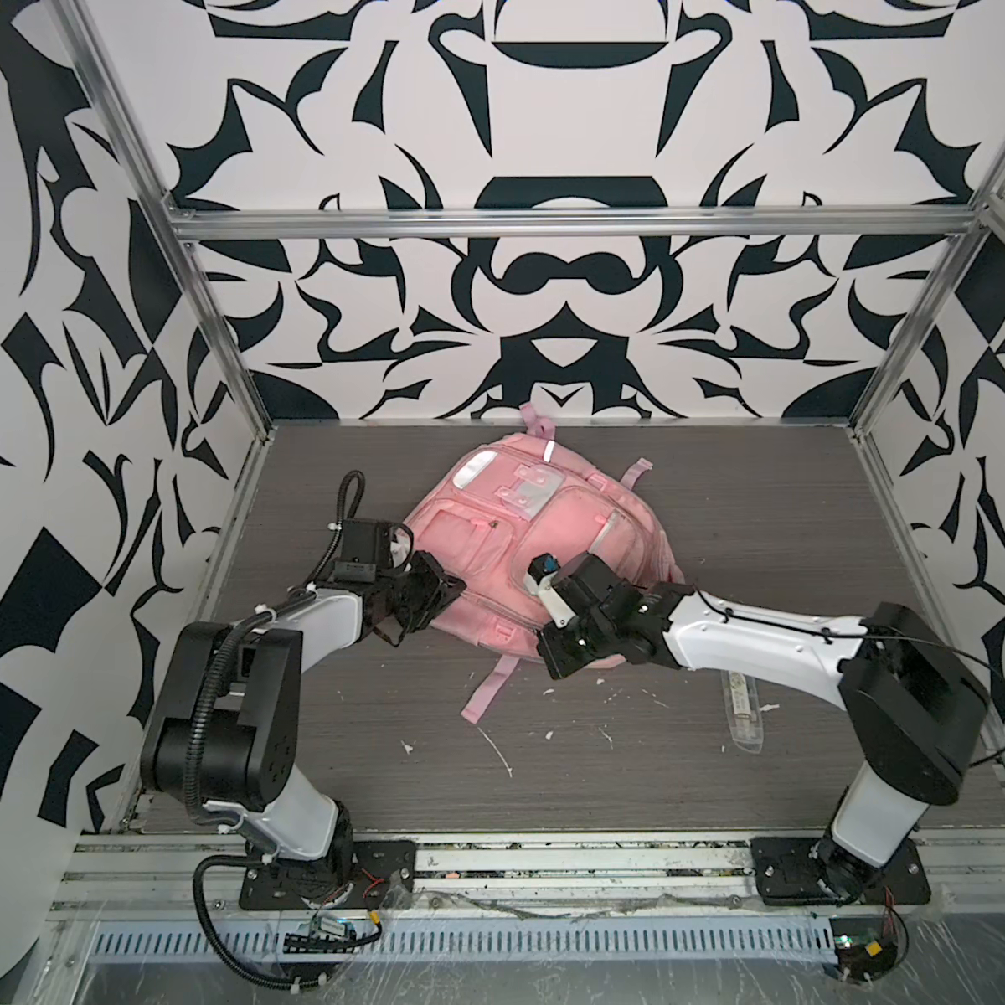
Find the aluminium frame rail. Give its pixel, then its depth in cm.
(120, 877), 76.6 cm
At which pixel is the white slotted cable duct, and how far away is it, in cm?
(258, 944), 71.3 cm
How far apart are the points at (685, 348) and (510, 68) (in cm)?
54.4
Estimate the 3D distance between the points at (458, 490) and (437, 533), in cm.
9.0
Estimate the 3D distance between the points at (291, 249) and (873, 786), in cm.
103.8
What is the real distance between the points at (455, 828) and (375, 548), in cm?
36.3
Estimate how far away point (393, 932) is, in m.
0.72
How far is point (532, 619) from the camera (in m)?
0.89
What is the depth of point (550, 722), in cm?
87.9
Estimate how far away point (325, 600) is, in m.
0.64
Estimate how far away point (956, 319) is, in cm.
102.1
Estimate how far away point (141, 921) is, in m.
0.73
